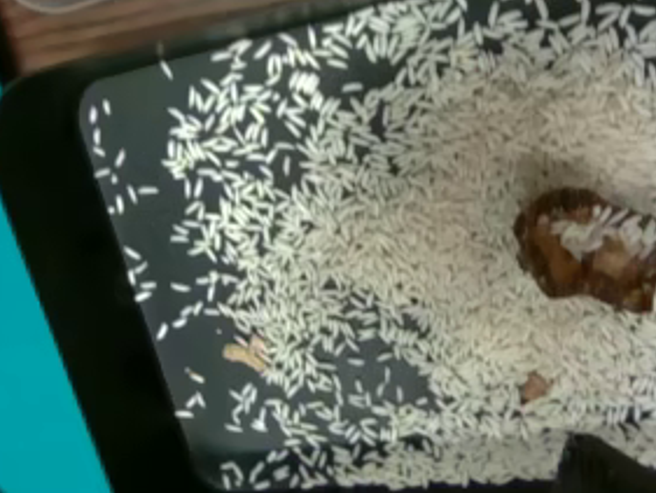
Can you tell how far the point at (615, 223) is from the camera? Estimated at 0.221 metres.
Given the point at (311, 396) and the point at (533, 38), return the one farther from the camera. I'd go with the point at (311, 396).
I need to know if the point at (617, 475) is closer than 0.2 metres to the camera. Yes.
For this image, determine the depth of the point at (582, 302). Around 0.245 metres.
